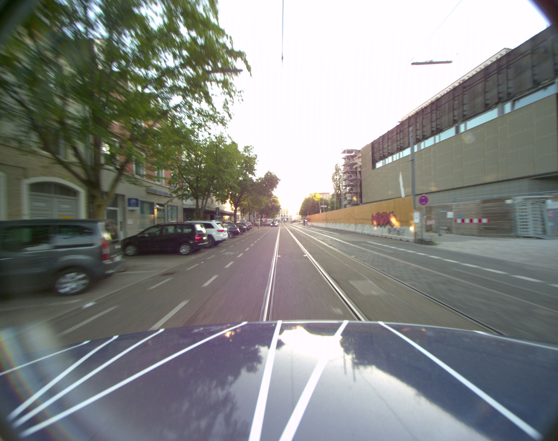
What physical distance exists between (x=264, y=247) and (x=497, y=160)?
96.1 feet

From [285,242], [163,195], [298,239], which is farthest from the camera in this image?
[163,195]

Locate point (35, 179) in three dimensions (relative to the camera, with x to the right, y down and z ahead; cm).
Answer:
(-1085, -192, 869)

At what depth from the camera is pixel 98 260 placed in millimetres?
4725

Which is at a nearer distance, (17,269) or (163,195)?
(17,269)

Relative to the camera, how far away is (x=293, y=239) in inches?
682

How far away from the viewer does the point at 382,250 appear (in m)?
10.1

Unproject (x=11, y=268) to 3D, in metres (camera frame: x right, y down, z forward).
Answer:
(-5.52, 0.95, 4.02)

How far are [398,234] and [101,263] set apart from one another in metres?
15.9

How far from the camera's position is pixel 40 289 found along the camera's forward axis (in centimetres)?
421

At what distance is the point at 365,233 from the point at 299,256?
43.0 feet

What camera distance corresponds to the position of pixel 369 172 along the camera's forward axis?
46.5 m

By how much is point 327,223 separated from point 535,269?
29.9 metres

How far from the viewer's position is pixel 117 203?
1357cm

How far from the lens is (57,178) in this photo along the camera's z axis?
31.3 ft

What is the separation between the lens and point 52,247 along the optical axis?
14.2 ft

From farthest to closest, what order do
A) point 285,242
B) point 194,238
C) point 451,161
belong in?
point 451,161, point 285,242, point 194,238

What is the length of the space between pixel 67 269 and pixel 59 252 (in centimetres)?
41

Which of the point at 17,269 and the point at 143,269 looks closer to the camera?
the point at 17,269

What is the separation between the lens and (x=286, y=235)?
2075 cm

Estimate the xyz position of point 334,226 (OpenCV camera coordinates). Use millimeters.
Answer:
(8657, 609, 31431)

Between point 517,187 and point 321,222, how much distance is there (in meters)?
26.4

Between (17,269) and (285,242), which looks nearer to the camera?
(17,269)
